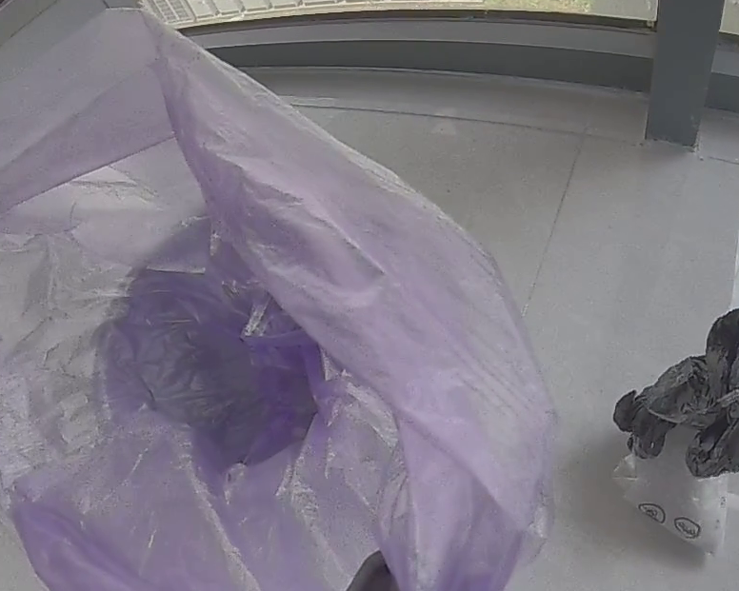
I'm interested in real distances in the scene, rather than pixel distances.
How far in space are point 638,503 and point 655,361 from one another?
139 millimetres

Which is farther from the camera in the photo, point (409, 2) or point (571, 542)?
point (409, 2)

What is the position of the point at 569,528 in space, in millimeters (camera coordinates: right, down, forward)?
(166, 198, 372)

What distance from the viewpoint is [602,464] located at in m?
0.388

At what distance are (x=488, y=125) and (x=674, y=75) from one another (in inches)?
10.04

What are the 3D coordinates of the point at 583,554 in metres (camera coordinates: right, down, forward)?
(0.174, 0.216, 0.356)

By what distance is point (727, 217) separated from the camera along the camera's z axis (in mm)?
457

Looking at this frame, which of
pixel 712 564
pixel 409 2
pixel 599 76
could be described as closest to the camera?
pixel 712 564

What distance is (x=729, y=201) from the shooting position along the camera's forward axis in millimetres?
465

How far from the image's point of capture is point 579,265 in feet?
1.615

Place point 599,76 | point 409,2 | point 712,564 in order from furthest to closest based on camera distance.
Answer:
point 409,2 > point 599,76 > point 712,564

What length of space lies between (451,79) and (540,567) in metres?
0.664

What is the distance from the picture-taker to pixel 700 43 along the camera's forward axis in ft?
1.329

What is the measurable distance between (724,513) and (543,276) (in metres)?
0.287

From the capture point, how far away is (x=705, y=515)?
30.1 centimetres

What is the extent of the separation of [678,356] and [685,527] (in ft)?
0.535

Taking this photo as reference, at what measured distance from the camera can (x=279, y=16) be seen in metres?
0.881

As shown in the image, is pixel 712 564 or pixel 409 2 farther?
pixel 409 2

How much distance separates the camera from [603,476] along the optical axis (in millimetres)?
384

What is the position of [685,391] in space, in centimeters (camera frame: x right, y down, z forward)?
(22.3, 6.9, 30.5)

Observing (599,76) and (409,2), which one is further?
(409,2)

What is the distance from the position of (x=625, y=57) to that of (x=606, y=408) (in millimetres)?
451

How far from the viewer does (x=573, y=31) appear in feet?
1.960
